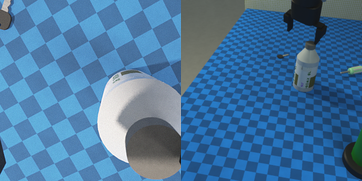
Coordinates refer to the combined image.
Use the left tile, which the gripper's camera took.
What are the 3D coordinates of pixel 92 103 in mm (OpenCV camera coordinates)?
(3, 16, 257)

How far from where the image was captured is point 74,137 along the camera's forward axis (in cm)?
26.8

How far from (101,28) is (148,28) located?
0.182 feet

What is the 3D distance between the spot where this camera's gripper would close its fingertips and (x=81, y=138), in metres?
0.177

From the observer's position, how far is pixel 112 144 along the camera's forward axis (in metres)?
0.138

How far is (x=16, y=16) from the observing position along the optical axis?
25.0 cm

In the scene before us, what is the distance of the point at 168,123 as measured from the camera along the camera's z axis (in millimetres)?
109

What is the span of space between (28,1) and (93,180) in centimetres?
24.7

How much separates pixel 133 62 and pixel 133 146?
15.7 centimetres

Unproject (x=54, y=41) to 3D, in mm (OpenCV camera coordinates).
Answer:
(-45, -60, 250)

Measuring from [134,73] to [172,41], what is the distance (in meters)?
0.087

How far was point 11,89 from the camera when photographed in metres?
0.266

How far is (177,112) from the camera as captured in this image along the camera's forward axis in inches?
5.08

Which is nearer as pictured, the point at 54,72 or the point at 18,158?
the point at 54,72

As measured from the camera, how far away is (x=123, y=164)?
0.266m

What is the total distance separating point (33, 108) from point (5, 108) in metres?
0.039

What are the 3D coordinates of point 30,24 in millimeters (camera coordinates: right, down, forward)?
(-74, -82, 249)

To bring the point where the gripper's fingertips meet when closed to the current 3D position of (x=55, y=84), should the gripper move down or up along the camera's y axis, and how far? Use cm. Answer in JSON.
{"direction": "up", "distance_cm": 3.3}

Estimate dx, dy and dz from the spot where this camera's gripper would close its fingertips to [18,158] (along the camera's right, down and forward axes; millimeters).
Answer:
(-102, 70, 187)

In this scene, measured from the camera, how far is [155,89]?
0.439 feet

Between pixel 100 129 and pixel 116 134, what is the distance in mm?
22

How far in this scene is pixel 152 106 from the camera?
0.403 ft
